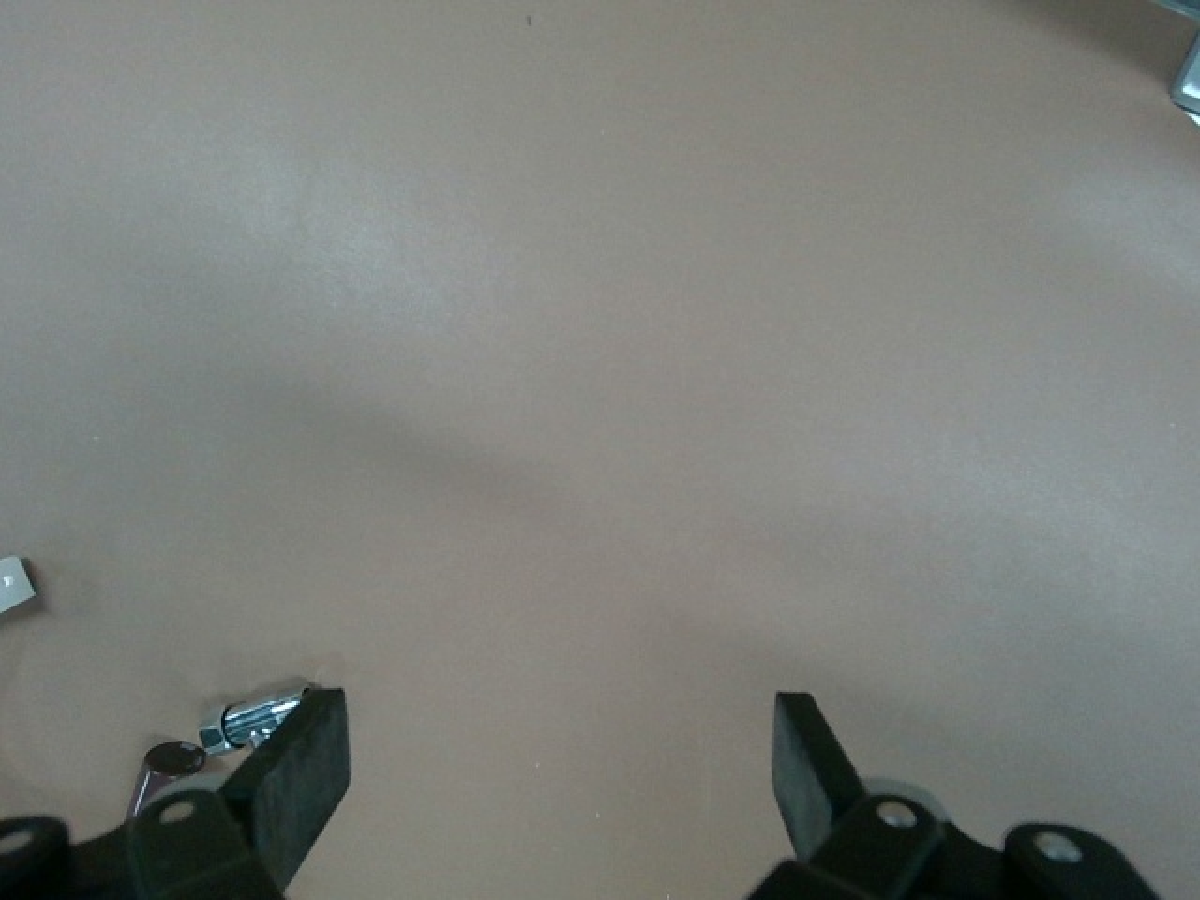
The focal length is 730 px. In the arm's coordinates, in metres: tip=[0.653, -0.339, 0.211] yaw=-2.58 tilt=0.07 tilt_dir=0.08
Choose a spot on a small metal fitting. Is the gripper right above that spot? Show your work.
Small metal fitting: at (244, 722)
Going straight down, the gripper lands at: (611, 554)
Offset right in the image ≈ -0.196 m
Offset up in the image ≈ -0.087 m
Image right, in the arm's axes = (cos(yaw), sin(yaw)) = (cos(-2.58), sin(-2.58)) = (-0.846, -0.533)
Image up, in the arm's axes = (-sin(yaw), cos(yaw)) = (0.533, -0.846)
Move = offset right * image right + offset up * image up = -0.196 * (-0.846, -0.533) + (-0.087) * (0.533, -0.846) = (0.119, 0.178) m
Goal = tip + move = (0.653, -0.339) + (0.119, 0.178) = (0.772, -0.161) m
Length of the move = sqrt(0.119^2 + 0.178^2) = 0.214 m
Lined up (within 0.02 m)? 0.214 >= 0.02, so no
